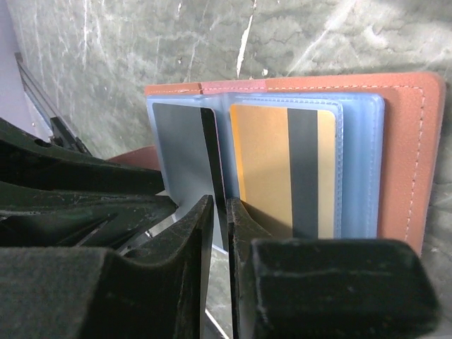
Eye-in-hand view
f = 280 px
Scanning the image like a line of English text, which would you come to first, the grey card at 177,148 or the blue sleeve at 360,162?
The grey card

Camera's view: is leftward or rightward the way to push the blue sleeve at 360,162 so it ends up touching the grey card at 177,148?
Leftward

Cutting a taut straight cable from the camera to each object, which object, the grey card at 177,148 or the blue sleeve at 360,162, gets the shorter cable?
The blue sleeve

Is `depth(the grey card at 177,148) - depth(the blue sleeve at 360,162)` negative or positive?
Positive

